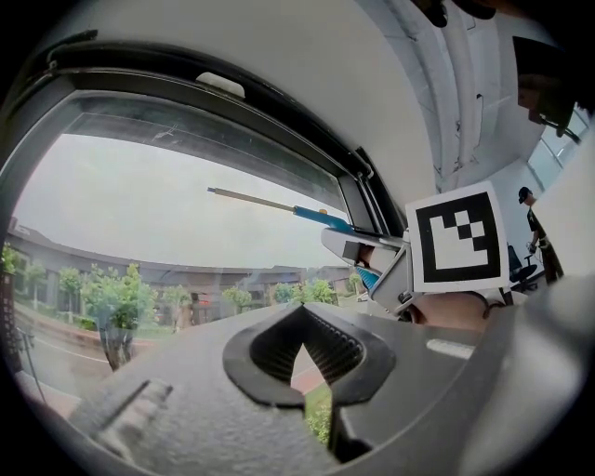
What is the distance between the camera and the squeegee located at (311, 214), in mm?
roughly 205 mm

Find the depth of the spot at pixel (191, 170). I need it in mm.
roughly 167 mm

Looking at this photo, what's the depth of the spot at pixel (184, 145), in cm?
roughly 16.3 cm

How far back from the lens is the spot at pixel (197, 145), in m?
roughly 0.177 m

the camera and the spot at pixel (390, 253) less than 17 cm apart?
yes

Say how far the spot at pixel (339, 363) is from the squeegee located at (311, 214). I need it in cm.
roughly 17.7 cm

